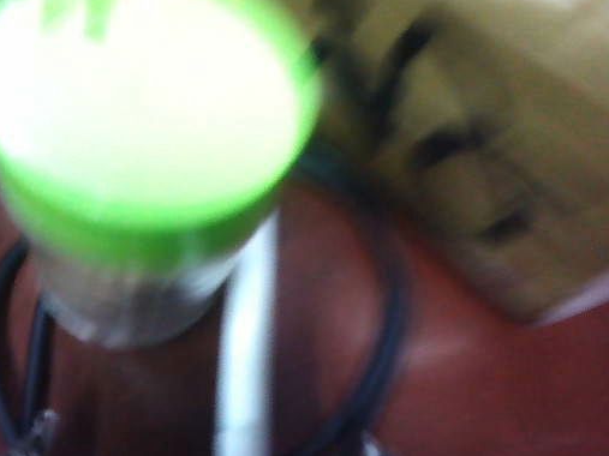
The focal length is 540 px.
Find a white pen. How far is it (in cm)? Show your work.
Pixel: (245, 372)
Opposite edges: (218, 369), (272, 371)
Size in pixels = √((272 − 218)² + (371 − 369)²) = 54 px
True size ≈ 1.4 cm
Distance from the camera = focal length × true size / size in pixels = 540 × 1.4 / 54 = 14.0 cm
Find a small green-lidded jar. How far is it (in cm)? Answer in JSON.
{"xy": [143, 109], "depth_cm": 7.7}
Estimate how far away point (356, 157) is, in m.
0.166
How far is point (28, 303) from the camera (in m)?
0.140
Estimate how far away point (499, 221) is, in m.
0.140
